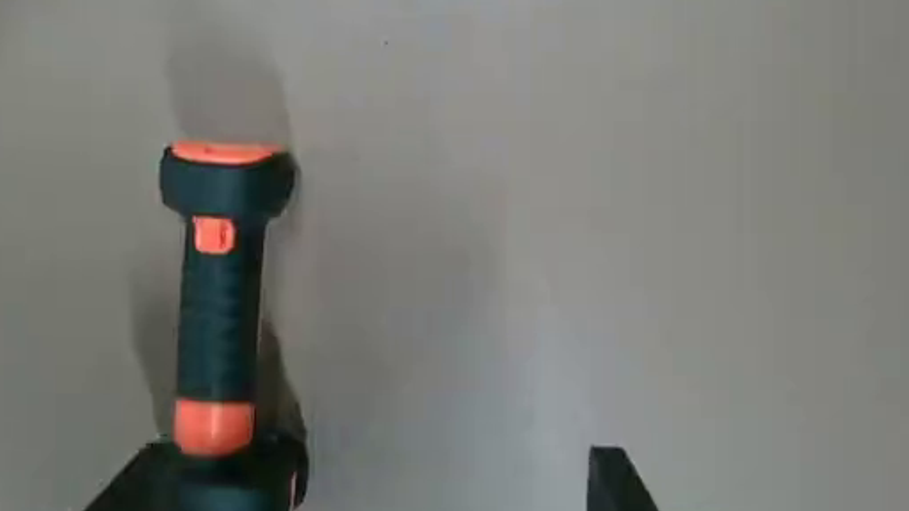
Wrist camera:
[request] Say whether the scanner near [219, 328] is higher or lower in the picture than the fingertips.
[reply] higher
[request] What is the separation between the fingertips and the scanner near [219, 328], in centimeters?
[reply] 14.0 cm
